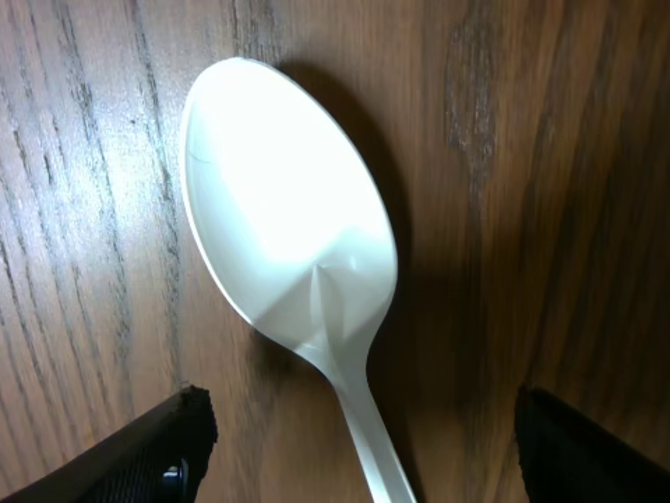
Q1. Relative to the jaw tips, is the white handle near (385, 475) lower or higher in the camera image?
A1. lower

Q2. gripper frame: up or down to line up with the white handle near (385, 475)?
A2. down

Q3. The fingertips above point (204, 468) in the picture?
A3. yep

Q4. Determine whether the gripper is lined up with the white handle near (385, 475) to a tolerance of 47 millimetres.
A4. yep

